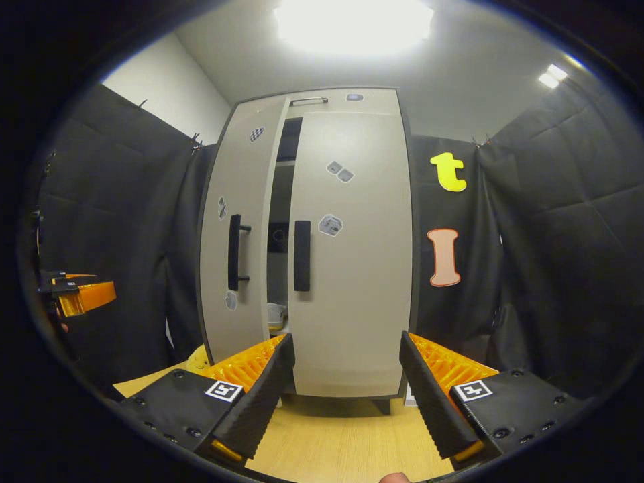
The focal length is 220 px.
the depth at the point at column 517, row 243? 69.8 cm
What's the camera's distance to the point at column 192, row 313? 101.3 cm
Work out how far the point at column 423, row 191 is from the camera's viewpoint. 99.2 cm
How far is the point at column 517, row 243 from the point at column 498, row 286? 28.3 cm
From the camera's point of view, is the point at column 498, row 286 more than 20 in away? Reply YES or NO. YES
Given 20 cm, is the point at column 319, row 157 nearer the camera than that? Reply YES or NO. NO
